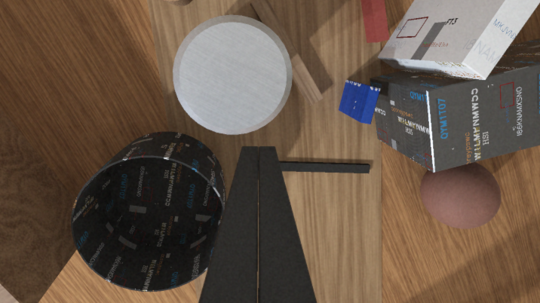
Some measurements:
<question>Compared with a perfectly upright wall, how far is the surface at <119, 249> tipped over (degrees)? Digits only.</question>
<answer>1</answer>
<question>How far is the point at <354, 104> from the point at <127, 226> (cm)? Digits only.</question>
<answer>23.9</answer>
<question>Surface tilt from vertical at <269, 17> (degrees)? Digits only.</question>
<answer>90</answer>
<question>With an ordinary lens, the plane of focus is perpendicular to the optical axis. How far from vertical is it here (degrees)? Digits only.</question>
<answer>70</answer>
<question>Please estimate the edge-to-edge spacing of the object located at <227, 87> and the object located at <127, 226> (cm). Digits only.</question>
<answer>4.1</answer>
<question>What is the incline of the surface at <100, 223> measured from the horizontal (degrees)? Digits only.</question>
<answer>88</answer>
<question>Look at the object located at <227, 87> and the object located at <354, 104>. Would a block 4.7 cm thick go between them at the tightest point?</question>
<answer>yes</answer>
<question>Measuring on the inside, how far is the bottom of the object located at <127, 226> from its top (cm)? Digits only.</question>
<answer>7.2</answer>
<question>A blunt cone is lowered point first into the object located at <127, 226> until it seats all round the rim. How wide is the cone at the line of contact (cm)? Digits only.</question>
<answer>10.9</answer>
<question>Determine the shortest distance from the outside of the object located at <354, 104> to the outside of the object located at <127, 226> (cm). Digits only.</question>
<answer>12.4</answer>
